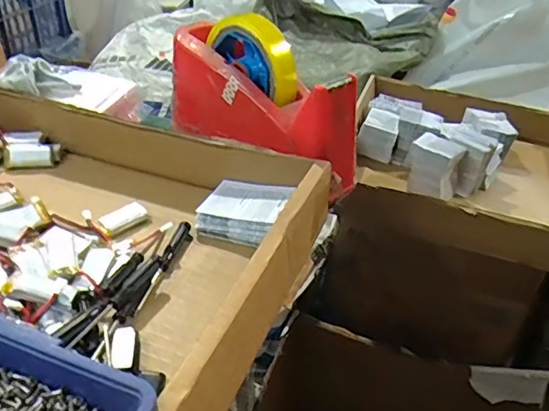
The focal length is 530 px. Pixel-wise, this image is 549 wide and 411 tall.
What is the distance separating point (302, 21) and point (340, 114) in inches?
40.39

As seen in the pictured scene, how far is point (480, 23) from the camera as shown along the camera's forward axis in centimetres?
133.1

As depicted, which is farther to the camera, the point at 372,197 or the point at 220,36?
the point at 372,197

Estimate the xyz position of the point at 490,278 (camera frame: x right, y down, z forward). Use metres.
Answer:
(0.301, 0.102, 0.728)

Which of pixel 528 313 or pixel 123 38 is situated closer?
pixel 528 313

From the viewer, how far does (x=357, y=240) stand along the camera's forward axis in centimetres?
78.9

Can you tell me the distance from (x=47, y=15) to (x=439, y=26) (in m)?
1.16

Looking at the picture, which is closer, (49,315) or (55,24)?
(49,315)

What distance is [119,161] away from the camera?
1.548 feet

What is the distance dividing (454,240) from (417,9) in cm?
93.2

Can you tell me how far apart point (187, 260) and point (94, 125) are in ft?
0.52

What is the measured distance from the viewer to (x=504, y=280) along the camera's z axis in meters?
0.72

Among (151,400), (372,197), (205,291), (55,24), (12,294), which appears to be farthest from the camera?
(55,24)

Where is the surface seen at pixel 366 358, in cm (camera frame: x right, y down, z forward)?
(14.5, 24.0, 82.3)

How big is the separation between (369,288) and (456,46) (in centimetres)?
79.3

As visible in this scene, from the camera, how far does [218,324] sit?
270 millimetres

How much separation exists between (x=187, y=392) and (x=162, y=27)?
46.46 inches

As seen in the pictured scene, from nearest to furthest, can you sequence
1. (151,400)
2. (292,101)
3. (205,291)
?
1. (151,400)
2. (205,291)
3. (292,101)

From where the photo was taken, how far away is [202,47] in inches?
18.44

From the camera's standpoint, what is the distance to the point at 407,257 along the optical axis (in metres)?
0.76

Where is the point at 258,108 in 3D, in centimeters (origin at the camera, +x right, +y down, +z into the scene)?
(-1.4, -8.1, 43.8)

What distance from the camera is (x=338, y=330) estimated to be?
82.0 centimetres

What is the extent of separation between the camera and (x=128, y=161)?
47.1 cm
